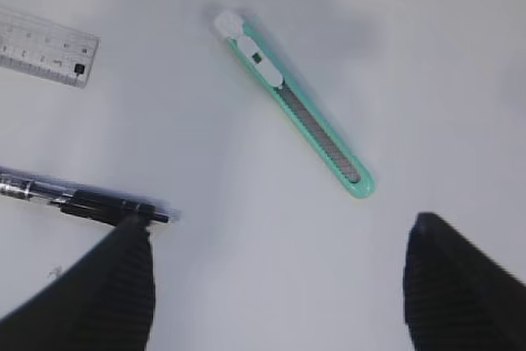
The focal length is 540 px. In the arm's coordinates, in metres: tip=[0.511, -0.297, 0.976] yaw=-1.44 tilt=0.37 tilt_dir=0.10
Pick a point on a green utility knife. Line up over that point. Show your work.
Green utility knife: at (246, 42)
Going straight down, the gripper lands at: (266, 141)
Error right in the picture ~ -0.010 m
Error up in the picture ~ 0.055 m
Picture right, in the arm's axes = (cos(yaw), sin(yaw)) = (cos(-1.44), sin(-1.44)) = (0.130, -0.991)
Picture up, in the arm's axes = (-sin(yaw), cos(yaw)) = (0.991, 0.130)
Move = error right * picture right + error up * picture up = -0.010 * (0.130, -0.991) + 0.055 * (0.991, 0.130) = (0.053, 0.017) m
New position = tip + move = (0.511, -0.297) + (0.053, 0.017) = (0.564, -0.280) m
Length of the move = sqrt(0.053**2 + 0.017**2) = 0.056 m
Lined up already (within 0.02 m)? 0.056 >= 0.02, so no
